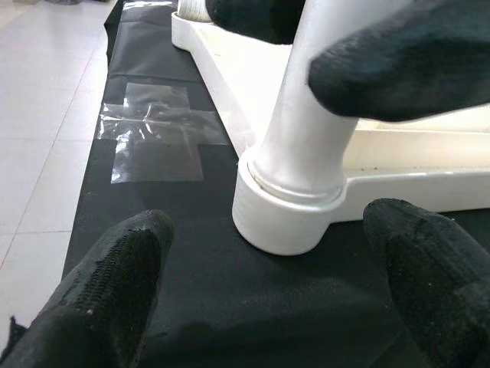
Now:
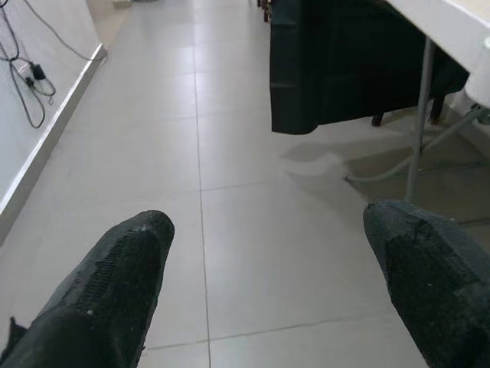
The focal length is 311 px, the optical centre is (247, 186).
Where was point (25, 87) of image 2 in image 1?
out of view
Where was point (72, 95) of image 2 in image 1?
out of view
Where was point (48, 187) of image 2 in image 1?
out of view
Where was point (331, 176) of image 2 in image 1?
hidden
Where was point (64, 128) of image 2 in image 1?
out of view
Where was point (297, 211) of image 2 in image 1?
hidden
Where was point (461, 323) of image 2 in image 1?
on the gripper
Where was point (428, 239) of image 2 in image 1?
on the gripper
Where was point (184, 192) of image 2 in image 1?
out of view
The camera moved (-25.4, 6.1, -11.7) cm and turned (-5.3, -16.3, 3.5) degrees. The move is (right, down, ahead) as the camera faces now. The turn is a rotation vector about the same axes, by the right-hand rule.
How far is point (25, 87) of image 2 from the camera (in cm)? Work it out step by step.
Match in image 1: out of view, so can't triangulate
Depth ~ 106.7 cm
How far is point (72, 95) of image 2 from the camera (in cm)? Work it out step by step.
Match in image 1: out of view, so can't triangulate
Depth ~ 137.5 cm
